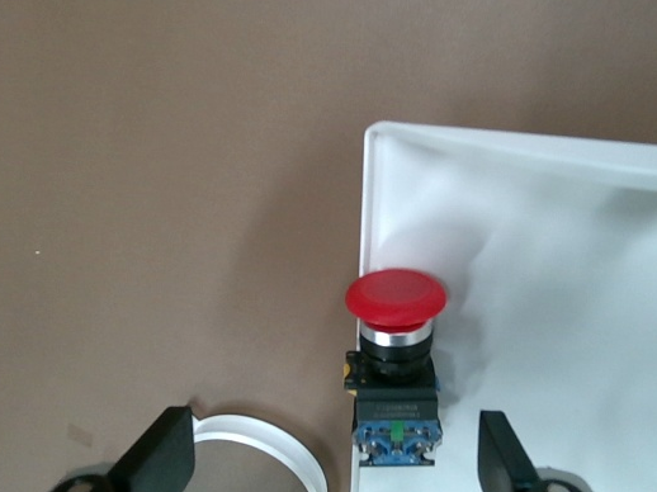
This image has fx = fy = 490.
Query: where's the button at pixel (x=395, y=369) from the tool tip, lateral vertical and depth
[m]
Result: For the jaws to reach the button at pixel (x=395, y=369), they need to travel 0.020 m to the right, 0.007 m up and 0.030 m forward.
